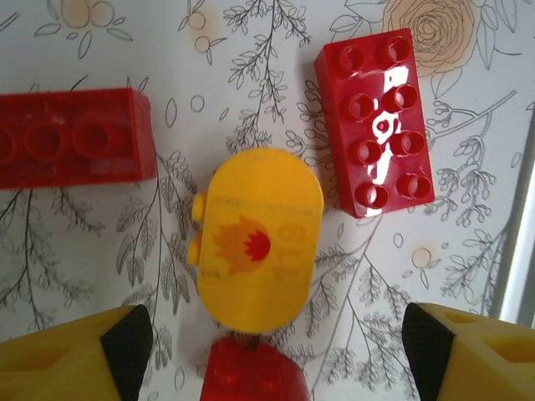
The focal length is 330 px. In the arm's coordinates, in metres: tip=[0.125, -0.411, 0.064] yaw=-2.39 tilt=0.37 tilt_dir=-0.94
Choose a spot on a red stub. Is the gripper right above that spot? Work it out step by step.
Red stub: at (253, 376)
Where the gripper would land: (274, 298)
Offset right in the picture ≈ -0.008 m
Offset up in the picture ≈ -0.035 m
Picture right, in the arm's axes = (cos(yaw), sin(yaw)) = (cos(-2.39), sin(-2.39)) = (-0.731, -0.683)
Picture up, in the arm's axes = (-sin(yaw), cos(yaw)) = (0.683, -0.731)
Move = offset right × picture right + offset up × picture up = -0.008 × (-0.731, -0.683) + (-0.035) × (0.683, -0.731) = (-0.018, 0.031) m
New position = tip + move = (0.125, -0.411) + (-0.018, 0.031) = (0.107, -0.380) m
Distance to move = √((-0.018)² + 0.031²) = 0.036 m
Lined up (within 0.02 m)? 0.036 ≥ 0.02, so no
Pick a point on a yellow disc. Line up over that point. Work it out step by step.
Yellow disc: at (257, 238)
Where the gripper would land: (274, 298)
Offset right in the picture ≈ -0.005 m
Offset up in the picture ≈ 0.021 m
Picture right, in the arm's axes = (cos(yaw), sin(yaw)) = (cos(-2.39), sin(-2.39)) = (-0.731, -0.683)
Picture up, in the arm's axes = (-sin(yaw), cos(yaw)) = (0.683, -0.731)
Move = offset right × picture right + offset up × picture up = -0.005 × (-0.731, -0.683) + 0.021 × (0.683, -0.731) = (0.018, -0.012) m
New position = tip + move = (0.125, -0.411) + (0.018, -0.012) = (0.143, -0.423) m
Distance to move = √(0.018² + (-0.012)²) = 0.022 m
Lined up already (within 0.02 m)? 0.022 ≥ 0.02, so no
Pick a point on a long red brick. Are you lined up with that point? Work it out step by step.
Long red brick: at (71, 138)
Where the gripper would land: (274, 298)
Offset right in the picture ≈ -0.068 m
Offset up in the picture ≈ 0.055 m
Picture right, in the arm's axes = (cos(yaw), sin(yaw)) = (cos(-2.39), sin(-2.39)) = (-0.731, -0.683)
Picture up, in the arm's axes = (-sin(yaw), cos(yaw)) = (0.683, -0.731)
Move = offset right × picture right + offset up × picture up = -0.068 × (-0.731, -0.683) + 0.055 × (0.683, -0.731) = (0.087, 0.006) m
New position = tip + move = (0.125, -0.411) + (0.087, 0.006) = (0.212, -0.405) m
Distance to move = √(0.087² + 0.006²) = 0.087 m
Lined up (within 0.02 m)? 0.087 ≥ 0.02, so no
